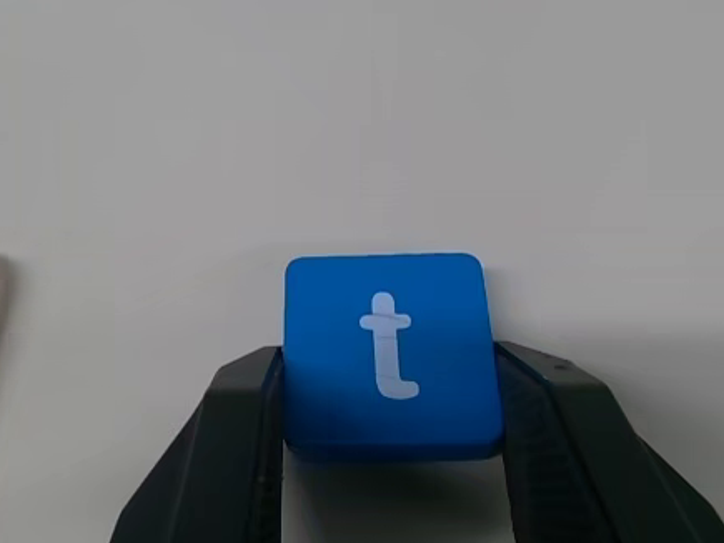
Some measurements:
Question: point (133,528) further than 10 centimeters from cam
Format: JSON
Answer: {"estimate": false}

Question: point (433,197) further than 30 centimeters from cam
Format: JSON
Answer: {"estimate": false}

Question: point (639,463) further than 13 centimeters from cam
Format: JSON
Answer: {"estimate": false}

